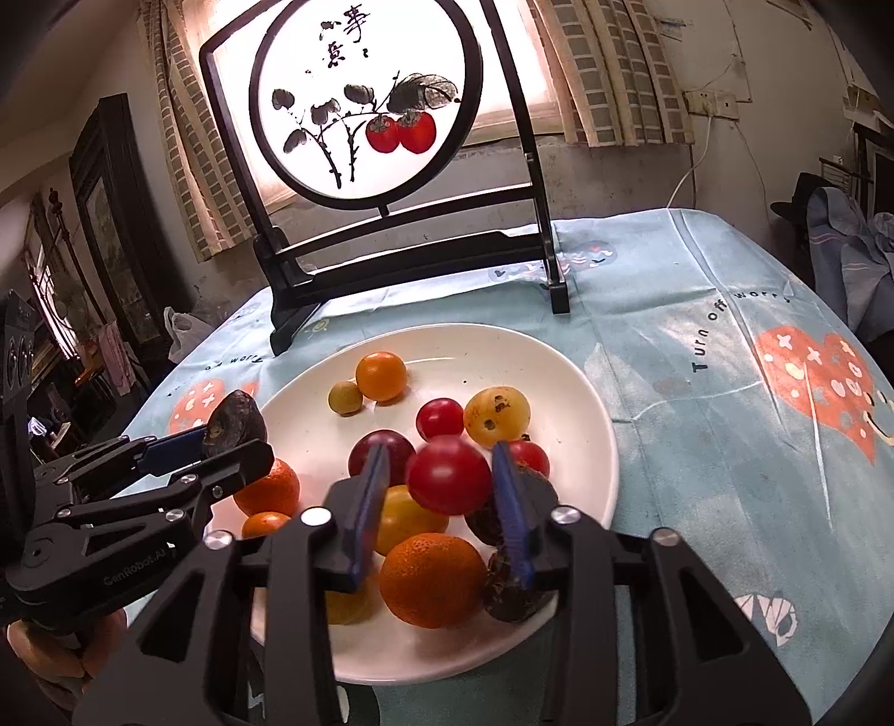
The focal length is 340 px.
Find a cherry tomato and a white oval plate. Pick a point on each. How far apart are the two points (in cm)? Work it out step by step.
Cherry tomato: at (448, 477), depth ≈ 10.4 cm
White oval plate: at (457, 359), depth ≈ 26.8 cm
Difference in the image plane ≈ 4.1 cm
Depth difference = 26.8 - 10.4 = 16.4 cm
Total distance = √(difference in the image plane² + depth difference²) = √(4.1² + 16.4²) = 16.9 cm
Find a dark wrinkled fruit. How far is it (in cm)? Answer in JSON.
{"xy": [237, 422], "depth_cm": 14.4}
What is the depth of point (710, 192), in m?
0.672
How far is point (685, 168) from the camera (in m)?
0.666
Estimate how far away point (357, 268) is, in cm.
40.8
